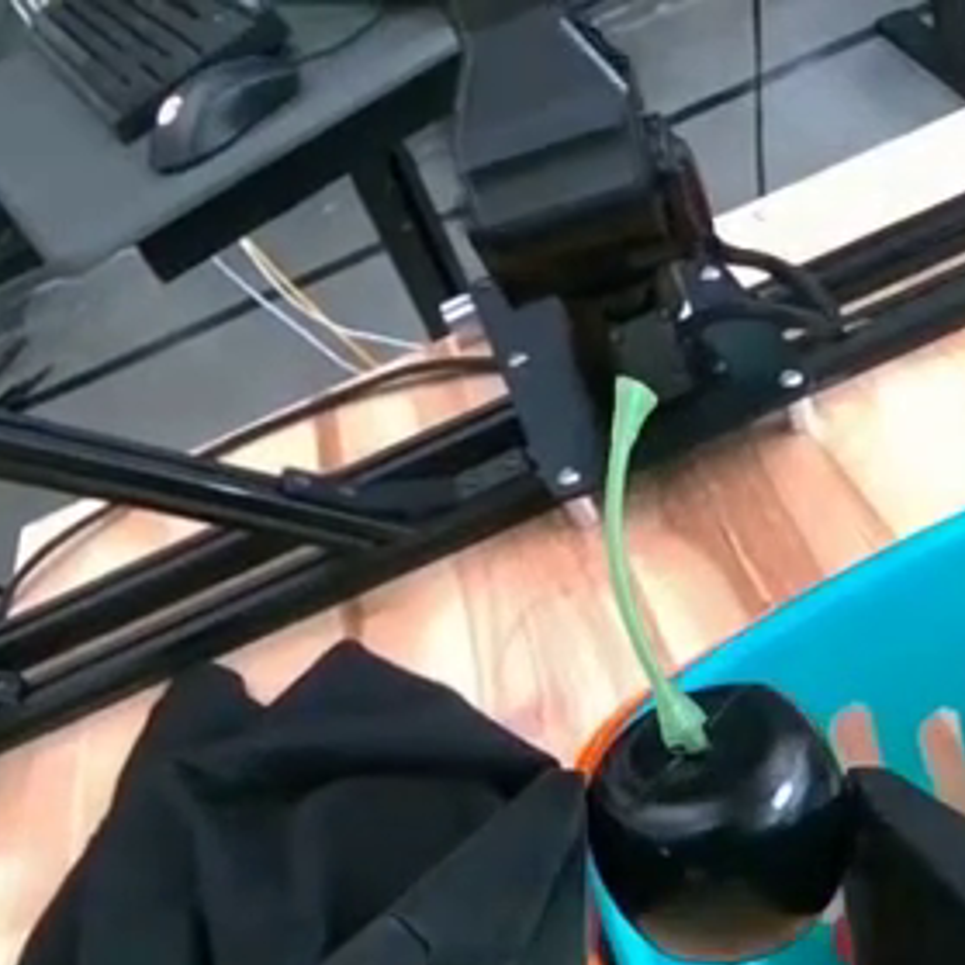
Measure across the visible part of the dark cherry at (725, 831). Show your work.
Real span ≈ 1.9 cm
Endpoints: (687, 755), (783, 946)
Span in the image = √((783 − 687)² + (946 − 755)²) = 214 px
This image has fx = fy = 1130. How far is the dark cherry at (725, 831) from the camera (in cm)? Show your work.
Distance from the camera = focal length × real span / span in the image = 1130 × 1.9 / 214 = 10.0 cm
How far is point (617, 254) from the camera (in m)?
0.432
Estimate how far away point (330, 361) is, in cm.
254.3
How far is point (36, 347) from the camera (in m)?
3.076
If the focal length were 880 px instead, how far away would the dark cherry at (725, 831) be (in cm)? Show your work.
Distance from the camera = focal length × real span / span in the image = 880 × 1.9 / 214 = 7.8 cm
